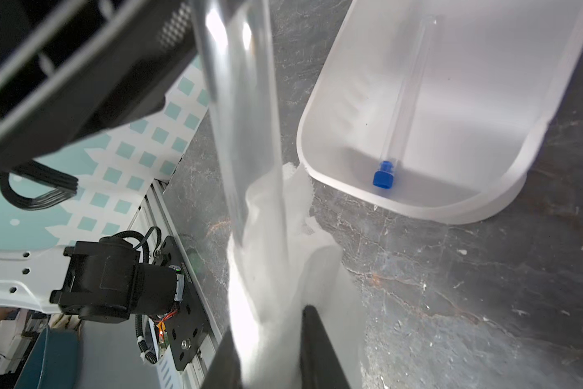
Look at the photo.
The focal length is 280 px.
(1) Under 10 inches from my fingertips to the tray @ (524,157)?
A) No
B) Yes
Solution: B
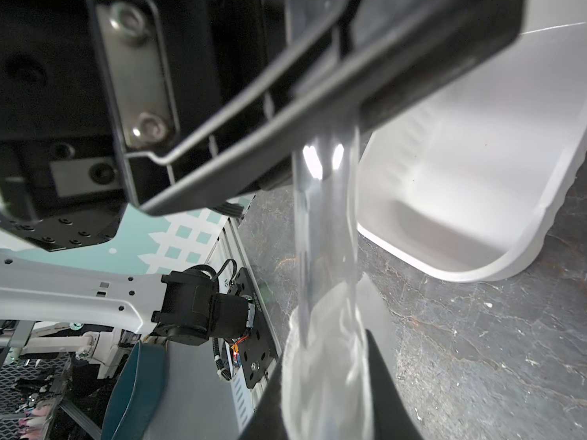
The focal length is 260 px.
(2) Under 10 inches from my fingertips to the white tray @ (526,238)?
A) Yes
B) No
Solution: A
